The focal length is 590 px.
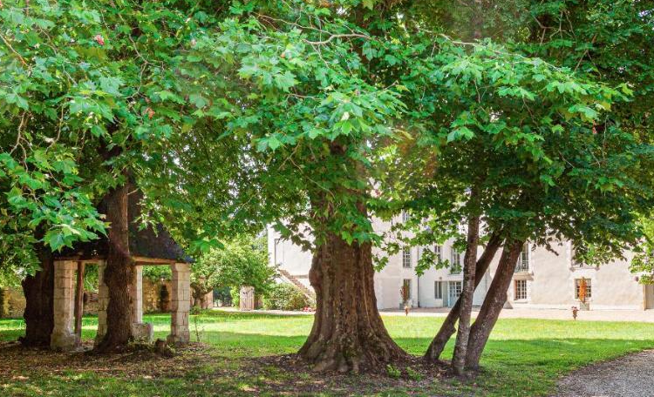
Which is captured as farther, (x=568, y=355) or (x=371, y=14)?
(x=568, y=355)

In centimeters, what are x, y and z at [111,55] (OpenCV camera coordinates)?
(-241, -159, 679)

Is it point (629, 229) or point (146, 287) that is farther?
point (146, 287)

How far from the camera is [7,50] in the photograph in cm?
504

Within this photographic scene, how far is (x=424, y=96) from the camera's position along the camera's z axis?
6.95m

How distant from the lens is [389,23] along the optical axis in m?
8.32

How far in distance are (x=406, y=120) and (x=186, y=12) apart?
10.5ft

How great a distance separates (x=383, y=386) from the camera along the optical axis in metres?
9.89

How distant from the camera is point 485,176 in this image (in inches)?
346

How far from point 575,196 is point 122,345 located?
11.3 m

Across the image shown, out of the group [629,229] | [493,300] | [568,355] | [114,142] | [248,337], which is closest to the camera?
[114,142]

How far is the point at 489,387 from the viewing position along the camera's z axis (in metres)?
9.75

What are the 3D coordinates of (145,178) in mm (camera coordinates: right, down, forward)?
(-2220, -237, 7282)

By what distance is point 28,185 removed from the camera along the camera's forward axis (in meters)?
4.84

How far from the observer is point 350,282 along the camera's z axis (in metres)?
12.0

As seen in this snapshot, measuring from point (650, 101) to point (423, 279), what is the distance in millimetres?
38029

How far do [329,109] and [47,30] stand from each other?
106 inches

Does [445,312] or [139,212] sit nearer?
[139,212]

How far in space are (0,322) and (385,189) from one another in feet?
87.2

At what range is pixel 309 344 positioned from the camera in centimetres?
1256

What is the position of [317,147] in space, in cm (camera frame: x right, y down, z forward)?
(-9, -50, 599)

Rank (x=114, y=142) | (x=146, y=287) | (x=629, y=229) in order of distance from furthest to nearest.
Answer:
(x=146, y=287)
(x=629, y=229)
(x=114, y=142)

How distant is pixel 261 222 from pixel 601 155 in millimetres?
4668
